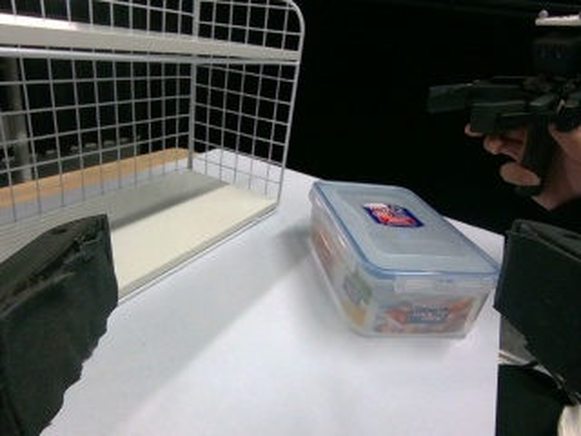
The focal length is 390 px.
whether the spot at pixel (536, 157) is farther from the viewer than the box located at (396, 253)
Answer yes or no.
yes
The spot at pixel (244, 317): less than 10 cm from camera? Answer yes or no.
no
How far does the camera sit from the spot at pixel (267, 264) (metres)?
approx. 0.403 m
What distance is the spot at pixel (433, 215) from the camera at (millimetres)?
approx. 398 mm
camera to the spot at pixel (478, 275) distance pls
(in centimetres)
approx. 30.5 cm
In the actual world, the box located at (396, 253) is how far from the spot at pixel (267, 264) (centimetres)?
approx. 14.0 cm
